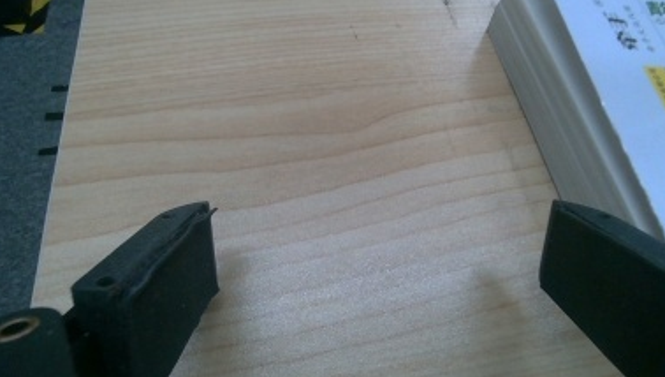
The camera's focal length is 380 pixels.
Operator: Determine whether the spot at pixel (512, 138) or the spot at pixel (310, 335) is closer to the camera.
Robot: the spot at pixel (310, 335)
Operator: Camera distance of the spot at pixel (99, 164)?
Robot: Depth: 123 mm.
Operator: The spot at pixel (417, 243): less than 200 mm from camera? Reply YES or NO.
Robot: YES
Operator: The spot at pixel (648, 367) and the spot at pixel (417, 243): distance?
Robot: ~59 mm
Operator: Which one is more distant from the lens: the spot at pixel (257, 60) or the spot at pixel (565, 245)?
Robot: The spot at pixel (257, 60).
Operator: How far is the spot at pixel (648, 367) from me, looking through this camera?
Robot: Somewhere near 65 mm.
